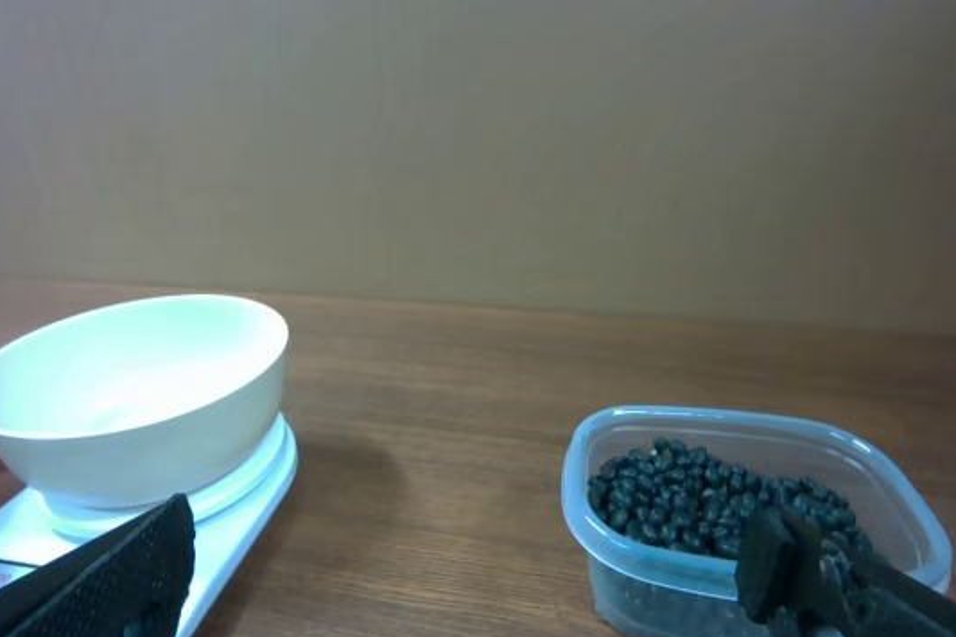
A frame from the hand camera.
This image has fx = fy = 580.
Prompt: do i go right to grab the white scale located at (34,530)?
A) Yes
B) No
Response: B)

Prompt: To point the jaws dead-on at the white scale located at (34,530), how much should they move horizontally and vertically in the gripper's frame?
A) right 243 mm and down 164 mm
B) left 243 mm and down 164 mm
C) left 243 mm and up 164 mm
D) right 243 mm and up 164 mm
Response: B)

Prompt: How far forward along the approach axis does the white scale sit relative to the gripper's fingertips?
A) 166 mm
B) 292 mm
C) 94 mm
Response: A)

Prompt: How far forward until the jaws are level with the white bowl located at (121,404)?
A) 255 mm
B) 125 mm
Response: A)

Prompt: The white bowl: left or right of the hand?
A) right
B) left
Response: B)

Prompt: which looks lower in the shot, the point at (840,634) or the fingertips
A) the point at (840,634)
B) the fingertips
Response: A)

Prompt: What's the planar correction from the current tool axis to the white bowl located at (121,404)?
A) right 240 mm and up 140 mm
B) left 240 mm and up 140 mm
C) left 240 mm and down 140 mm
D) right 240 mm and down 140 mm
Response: C)

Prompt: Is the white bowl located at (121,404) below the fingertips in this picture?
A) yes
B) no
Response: B)

